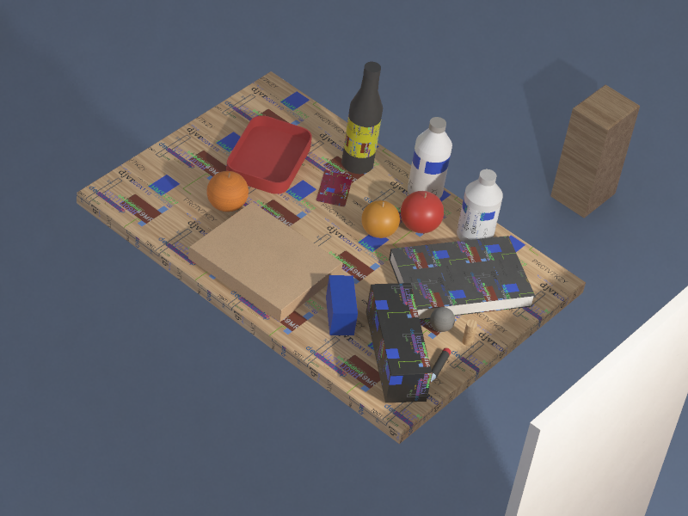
how far away is the marker located at (440, 363) from the camera in this shot
Give it in m. Roughly is fine.
From where the picture was taken, the marker located at (440, 363) is about 3.4 m away.
how far away is the block located at (341, 305) from the camera in this shot
Give it in m. Roughly is fine.
From where the picture was taken, the block located at (341, 305) is about 3.4 m away.
how far away is the ball located at (442, 319) from the camera in this shot
Give it in m. Roughly is fine.
From where the picture was taken, the ball located at (442, 319) is about 3.5 m away.
how far away is the tray located at (270, 154) from the camera in this shot
Give it in m. Roughly is fine.
From where the picture was taken, the tray located at (270, 154) is about 3.8 m away.
how far away is the spot at (249, 285) from the camera in this shot
Give it in m. Roughly is fine.
From where the picture was taken, the spot at (249, 285) is about 3.5 m away.
how far away is the spot at (240, 204) from the camera in this shot
Give it in m. Roughly is fine.
From where the picture was taken, the spot at (240, 204) is about 3.6 m away.
What depth would a depth sensor at the camera report for the spot at (348, 284)? Give it in m. Roughly is fine.
Measured from the camera, the spot at (348, 284) is 3.5 m away.
State how much farther from the camera the spot at (608, 35) is than the spot at (500, 372). Give it in m. Roughly is fine.
Seen from the camera, the spot at (608, 35) lies further off than the spot at (500, 372) by about 0.9 m.
